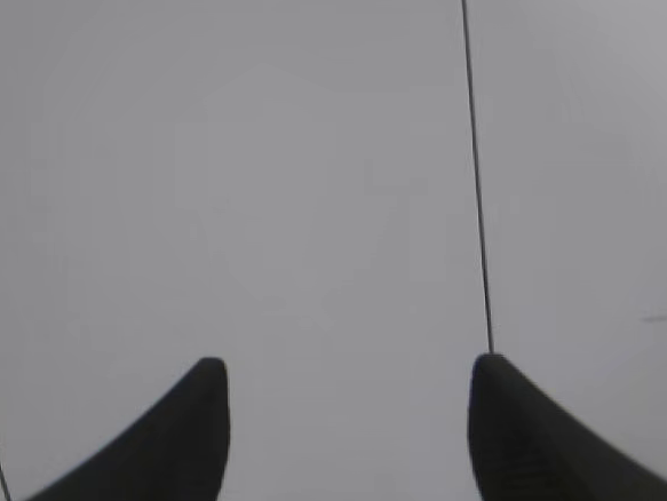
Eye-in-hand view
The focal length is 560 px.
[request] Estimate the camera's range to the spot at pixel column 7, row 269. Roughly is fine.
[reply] 0.42 m
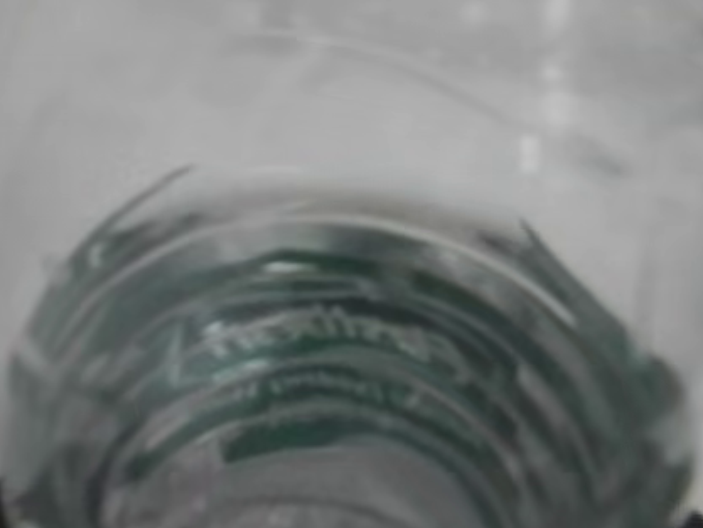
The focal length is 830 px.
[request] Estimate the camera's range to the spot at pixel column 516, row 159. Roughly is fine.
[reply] 0.31 m
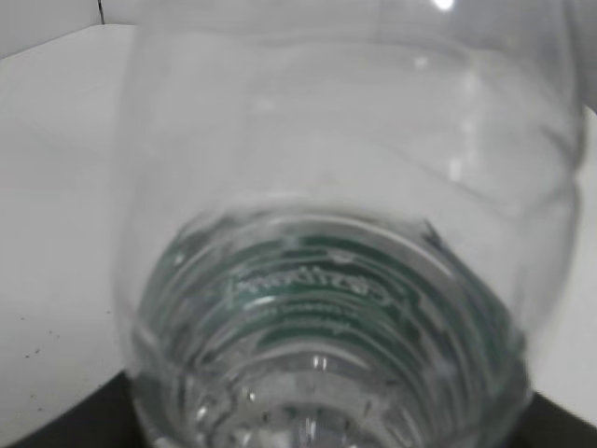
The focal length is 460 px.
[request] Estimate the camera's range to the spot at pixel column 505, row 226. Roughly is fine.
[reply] 0.26 m
